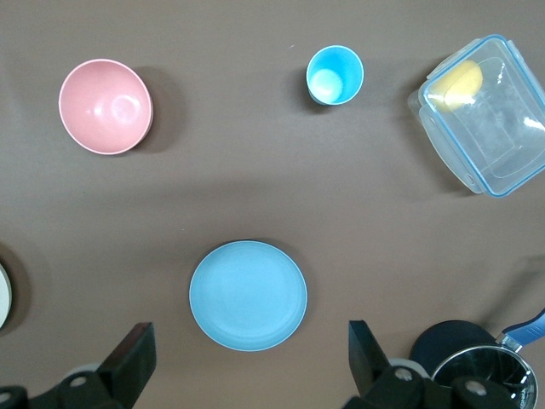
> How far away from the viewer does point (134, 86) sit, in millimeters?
506 millimeters.
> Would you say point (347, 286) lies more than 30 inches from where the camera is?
nope
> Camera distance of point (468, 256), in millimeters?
Its depth is about 573 millimeters.
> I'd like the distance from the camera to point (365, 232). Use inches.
Estimated at 22.3 inches.
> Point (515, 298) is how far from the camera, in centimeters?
It's 58.4 centimeters away.
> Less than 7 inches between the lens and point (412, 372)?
yep
